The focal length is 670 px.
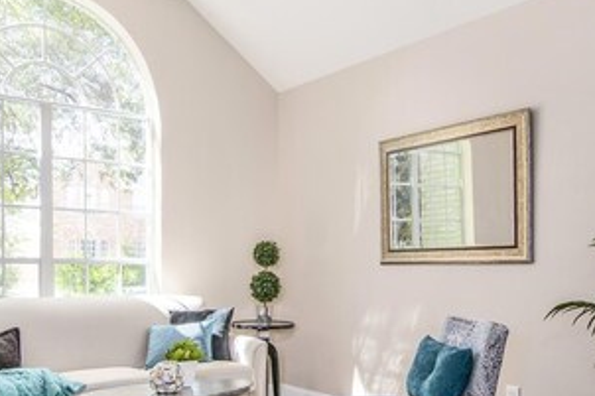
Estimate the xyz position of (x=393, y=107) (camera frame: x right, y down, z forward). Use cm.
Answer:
(64, -59, 456)

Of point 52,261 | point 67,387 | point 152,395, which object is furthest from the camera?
point 52,261

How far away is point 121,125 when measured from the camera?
16.6 feet

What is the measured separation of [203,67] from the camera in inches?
211

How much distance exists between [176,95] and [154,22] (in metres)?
0.54

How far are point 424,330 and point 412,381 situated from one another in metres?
1.10

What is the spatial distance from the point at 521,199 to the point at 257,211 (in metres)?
2.43

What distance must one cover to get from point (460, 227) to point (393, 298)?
2.43ft

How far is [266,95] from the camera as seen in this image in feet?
18.7

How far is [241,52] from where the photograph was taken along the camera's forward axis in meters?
5.54

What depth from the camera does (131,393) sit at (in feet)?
9.81

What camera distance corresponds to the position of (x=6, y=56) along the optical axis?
4.63m

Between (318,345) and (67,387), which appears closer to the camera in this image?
(67,387)

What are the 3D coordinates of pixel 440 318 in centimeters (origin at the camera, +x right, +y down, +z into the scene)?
(88, 75, 408)

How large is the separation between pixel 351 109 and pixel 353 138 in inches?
8.6

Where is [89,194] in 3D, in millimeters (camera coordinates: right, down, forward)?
(-1487, -17, 4839)

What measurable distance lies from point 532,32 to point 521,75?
0.23m

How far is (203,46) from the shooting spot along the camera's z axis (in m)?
5.39

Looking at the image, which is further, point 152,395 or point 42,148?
point 42,148

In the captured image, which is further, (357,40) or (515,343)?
(357,40)

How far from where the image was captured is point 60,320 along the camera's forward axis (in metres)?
4.14

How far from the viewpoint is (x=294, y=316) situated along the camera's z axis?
5.31m

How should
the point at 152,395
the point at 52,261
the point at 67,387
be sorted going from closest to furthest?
the point at 152,395 → the point at 67,387 → the point at 52,261
